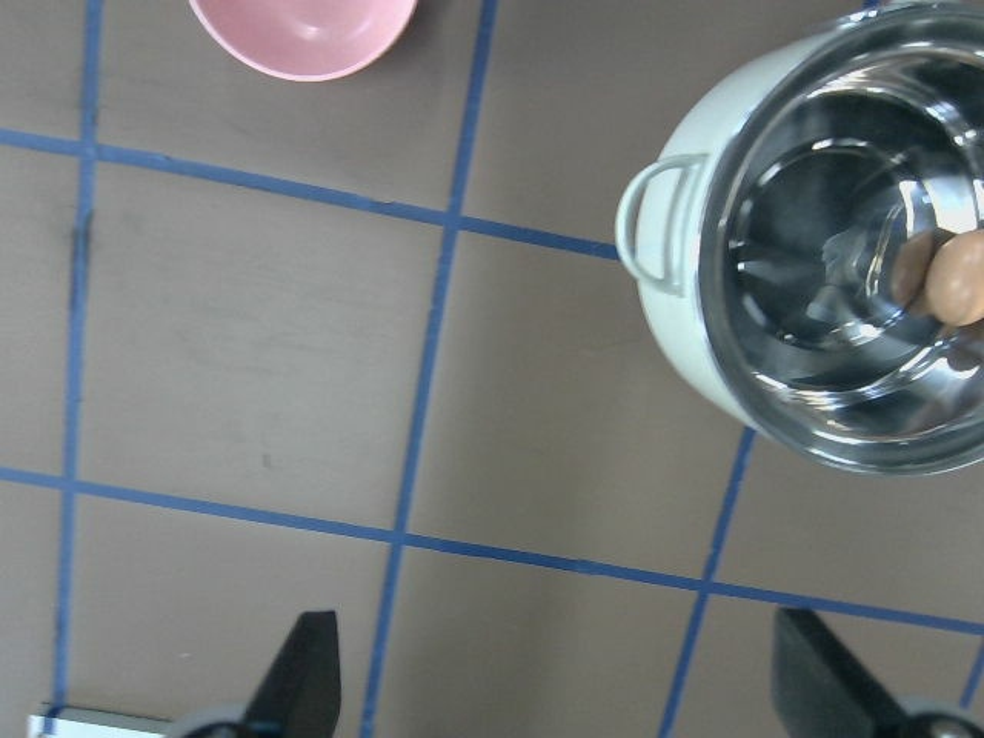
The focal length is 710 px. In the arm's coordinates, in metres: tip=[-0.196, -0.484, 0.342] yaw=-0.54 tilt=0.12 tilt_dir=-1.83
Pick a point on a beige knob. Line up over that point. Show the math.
Beige knob: at (955, 277)
Going straight down, the gripper lands at: (497, 348)
Error right in the picture ≈ 0.264 m
Error up in the picture ≈ 0.052 m
Picture right, in the arm's axes = (cos(yaw), sin(yaw)) = (cos(-0.54), sin(-0.54)) = (0.858, -0.514)
Picture up, in the arm's axes = (-sin(yaw), cos(yaw)) = (0.514, 0.858)
Move = error right × picture right + error up × picture up = 0.264 × (0.858, -0.514) + 0.052 × (0.514, 0.858) = (0.253, -0.091) m
New position = tip + move = (-0.196, -0.484) + (0.253, -0.091) = (0.057, -0.575) m
Distance to move = √(0.253² + (-0.091)²) = 0.269 m
Lined up already (within 0.02 m)? 0.269 ≥ 0.02, so no
